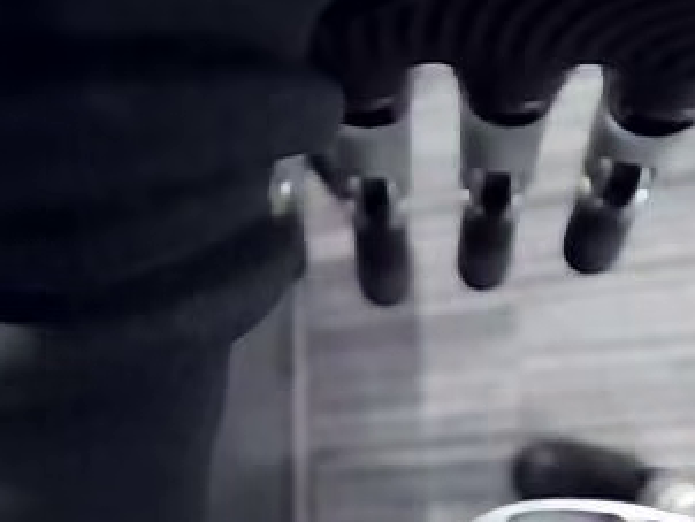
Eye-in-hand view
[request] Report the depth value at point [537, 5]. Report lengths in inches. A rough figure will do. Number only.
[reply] 4
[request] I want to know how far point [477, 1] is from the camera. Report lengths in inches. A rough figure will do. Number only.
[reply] 4
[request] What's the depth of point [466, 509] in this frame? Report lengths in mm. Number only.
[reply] 555
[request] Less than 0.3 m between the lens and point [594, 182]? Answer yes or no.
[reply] yes
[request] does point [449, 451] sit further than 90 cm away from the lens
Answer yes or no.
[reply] no
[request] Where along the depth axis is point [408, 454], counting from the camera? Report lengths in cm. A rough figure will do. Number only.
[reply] 59
